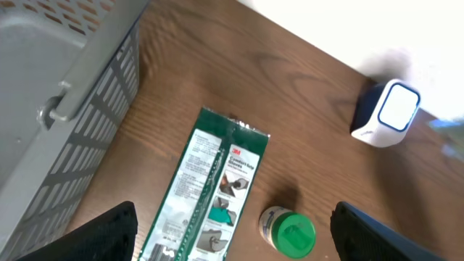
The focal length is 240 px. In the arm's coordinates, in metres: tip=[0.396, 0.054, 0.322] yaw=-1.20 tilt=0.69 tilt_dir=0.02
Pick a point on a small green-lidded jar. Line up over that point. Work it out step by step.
Small green-lidded jar: at (287, 230)
Where the gripper would land: (181, 184)
Gap right in the picture ≈ 0.158 m
Gap up in the picture ≈ -0.067 m
Picture right, in the arm's axes = (cos(yaw), sin(yaw)) = (cos(-1.20), sin(-1.20)) = (0.362, -0.932)
Picture up, in the arm's axes = (-sin(yaw), cos(yaw)) = (0.932, 0.362)
Move = gap right × picture right + gap up × picture up = 0.158 × (0.362, -0.932) + (-0.067) × (0.932, 0.362) = (-0.005, -0.172) m
New position = tip + move = (0.396, 0.054) + (-0.005, -0.172) = (0.391, -0.118) m
Length of the move = √((-0.005)² + (-0.172)²) = 0.172 m
Lined up before the move (within 0.02 m)? 0.172 ≥ 0.02, so no
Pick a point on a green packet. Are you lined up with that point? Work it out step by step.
Green packet: at (200, 210)
Where the gripper would land: (181, 184)
Gap right in the picture ≈ 0.033 m
Gap up in the picture ≈ -0.042 m
Picture right, in the arm's axes = (cos(yaw), sin(yaw)) = (cos(-1.20), sin(-1.20)) = (0.362, -0.932)
Picture up, in the arm's axes = (-sin(yaw), cos(yaw)) = (0.932, 0.362)
Move = gap right × picture right + gap up × picture up = 0.033 × (0.362, -0.932) + (-0.042) × (0.932, 0.362) = (-0.027, -0.046) m
New position = tip + move = (0.396, 0.054) + (-0.027, -0.046) = (0.369, 0.008) m
Length of the move = √((-0.027)² + (-0.046)²) = 0.053 m
Lined up (within 0.02 m)? 0.053 ≥ 0.02, so no
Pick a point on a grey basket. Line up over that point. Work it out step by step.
Grey basket: at (69, 38)
Where the gripper would land: (181, 184)
Gap right in the picture ≈ -0.187 m
Gap up in the picture ≈ 0.229 m
Picture right, in the arm's axes = (cos(yaw), sin(yaw)) = (cos(-1.20), sin(-1.20)) = (0.362, -0.932)
Picture up, in the arm's axes = (-sin(yaw), cos(yaw)) = (0.932, 0.362)
Move = gap right × picture right + gap up × picture up = -0.187 × (0.362, -0.932) + 0.229 × (0.932, 0.362) = (0.146, 0.257) m
New position = tip + move = (0.396, 0.054) + (0.146, 0.257) = (0.542, 0.311) m
Length of the move = √(0.146² + 0.257²) = 0.296 m
Lined up before the move (within 0.02 m)? 0.296 ≥ 0.02, so no
